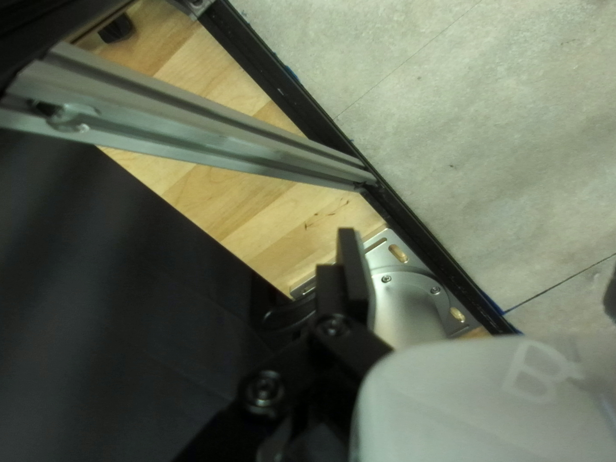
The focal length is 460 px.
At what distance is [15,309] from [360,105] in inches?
12.67

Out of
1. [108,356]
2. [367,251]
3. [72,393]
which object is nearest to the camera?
[72,393]

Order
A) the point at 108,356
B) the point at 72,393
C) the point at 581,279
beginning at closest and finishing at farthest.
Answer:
the point at 72,393 < the point at 108,356 < the point at 581,279

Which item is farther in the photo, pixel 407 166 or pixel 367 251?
pixel 367 251

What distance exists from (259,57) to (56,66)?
0.693 ft

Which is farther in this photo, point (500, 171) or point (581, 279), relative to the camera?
point (581, 279)

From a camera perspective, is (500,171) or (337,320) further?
(500,171)

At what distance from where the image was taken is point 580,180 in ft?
1.373

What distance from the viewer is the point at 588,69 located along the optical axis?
356 mm

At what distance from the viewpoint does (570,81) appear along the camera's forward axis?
0.361 m

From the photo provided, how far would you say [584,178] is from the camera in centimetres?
41.7

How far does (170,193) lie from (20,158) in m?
0.145

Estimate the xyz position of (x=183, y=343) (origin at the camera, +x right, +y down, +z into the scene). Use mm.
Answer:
(-125, 113, 455)

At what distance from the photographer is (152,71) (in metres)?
0.336

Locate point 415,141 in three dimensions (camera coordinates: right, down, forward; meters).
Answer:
(0.089, -0.075, 0.384)

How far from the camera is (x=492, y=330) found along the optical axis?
0.516 meters

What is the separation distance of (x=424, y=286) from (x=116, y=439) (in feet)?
1.034

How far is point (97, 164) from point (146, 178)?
0.223 ft

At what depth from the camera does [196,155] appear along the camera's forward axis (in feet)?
0.616

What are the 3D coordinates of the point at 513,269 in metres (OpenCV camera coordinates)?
(0.212, 0.040, 0.480)

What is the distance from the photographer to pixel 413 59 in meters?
0.343

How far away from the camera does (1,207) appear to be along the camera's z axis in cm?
38.2

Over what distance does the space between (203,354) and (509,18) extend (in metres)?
0.398
